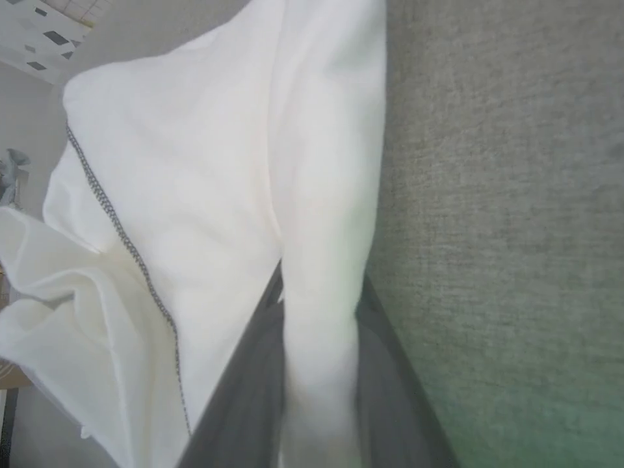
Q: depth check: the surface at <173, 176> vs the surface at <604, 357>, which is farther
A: The surface at <173, 176>
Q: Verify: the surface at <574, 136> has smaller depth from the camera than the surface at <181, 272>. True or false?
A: True
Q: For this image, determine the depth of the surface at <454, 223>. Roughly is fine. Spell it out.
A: Three inches
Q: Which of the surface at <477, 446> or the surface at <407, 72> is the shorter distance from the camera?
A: The surface at <477, 446>
